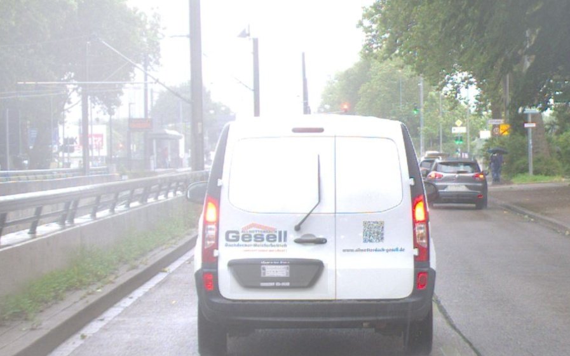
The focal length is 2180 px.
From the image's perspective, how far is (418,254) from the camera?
49.2ft

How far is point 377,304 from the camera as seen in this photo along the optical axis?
14987 mm

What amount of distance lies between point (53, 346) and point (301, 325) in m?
1.96

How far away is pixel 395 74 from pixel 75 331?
3.89 meters

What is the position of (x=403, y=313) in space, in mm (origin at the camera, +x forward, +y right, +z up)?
(14928, 813, -923)

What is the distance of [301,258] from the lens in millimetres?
15012

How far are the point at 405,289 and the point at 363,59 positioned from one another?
1600 millimetres

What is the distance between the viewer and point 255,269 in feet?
49.2

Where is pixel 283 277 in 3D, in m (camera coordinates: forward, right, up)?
(15.01, -0.01, -0.68)

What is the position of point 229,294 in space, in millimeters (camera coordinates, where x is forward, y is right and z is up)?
(15072, -388, -803)

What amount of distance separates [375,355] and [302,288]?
0.69m

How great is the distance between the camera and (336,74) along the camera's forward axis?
49.5 feet

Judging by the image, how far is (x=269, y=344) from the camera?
15152 millimetres

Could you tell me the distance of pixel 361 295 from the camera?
49.2ft

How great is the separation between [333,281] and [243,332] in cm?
72

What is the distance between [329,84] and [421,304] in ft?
5.38

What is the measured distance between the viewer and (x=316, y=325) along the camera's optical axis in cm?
1497

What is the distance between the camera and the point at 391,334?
49.3 ft
